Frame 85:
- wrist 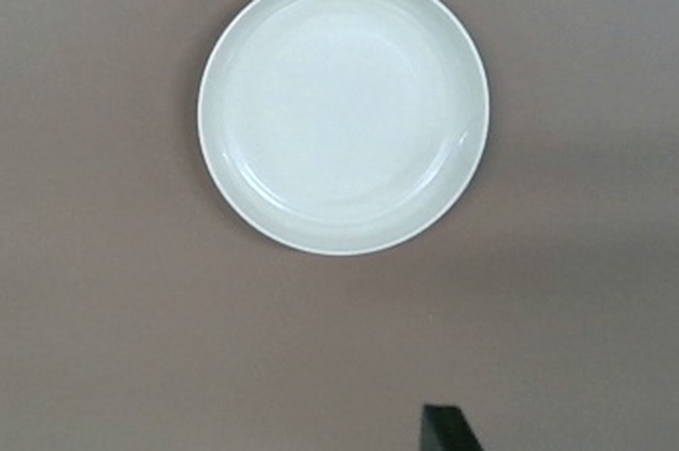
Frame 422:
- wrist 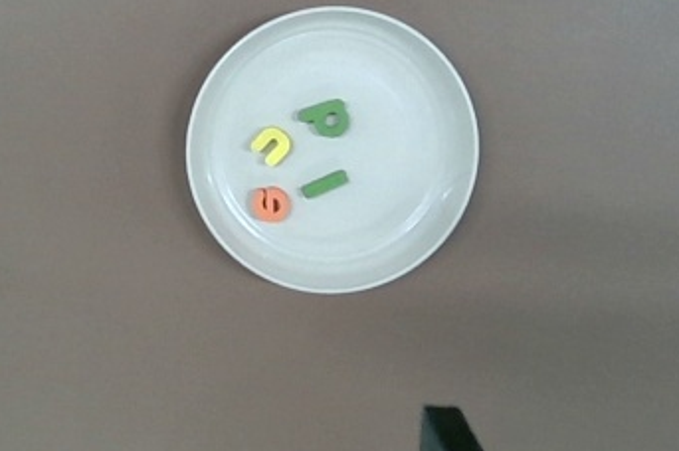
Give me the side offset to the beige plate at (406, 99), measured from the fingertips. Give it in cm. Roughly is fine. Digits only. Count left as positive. -12
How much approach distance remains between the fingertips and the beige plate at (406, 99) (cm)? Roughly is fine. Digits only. 37
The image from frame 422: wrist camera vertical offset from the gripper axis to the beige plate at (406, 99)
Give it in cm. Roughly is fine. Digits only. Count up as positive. 5
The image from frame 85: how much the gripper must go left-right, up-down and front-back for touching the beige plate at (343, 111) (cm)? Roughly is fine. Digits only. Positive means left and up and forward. (-8, 4, 38)
